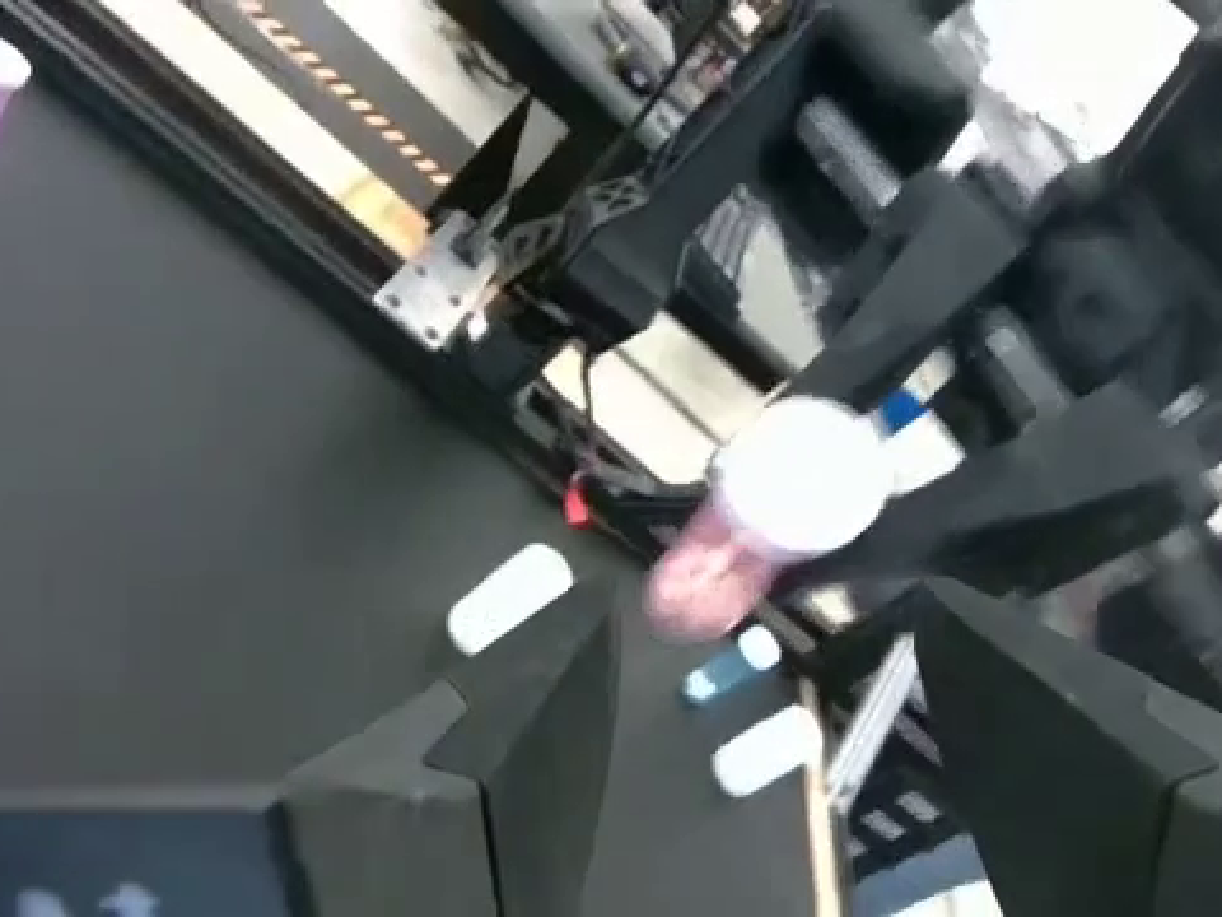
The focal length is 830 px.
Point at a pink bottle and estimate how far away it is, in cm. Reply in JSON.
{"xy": [800, 480], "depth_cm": 13.6}
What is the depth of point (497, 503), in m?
0.505
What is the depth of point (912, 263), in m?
0.168
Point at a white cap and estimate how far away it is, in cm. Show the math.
Position in the image: (777, 747)
Edge pixels: (716, 780), (816, 723)
Size in the image = √((816 - 716)² + (780 - 723)²) = 115 px
Real size ≈ 7.0 cm
Distance from the camera = focal length · real size / size in the image = 830 · 7.0 / 115 = 50.5 cm
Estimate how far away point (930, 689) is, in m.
0.101
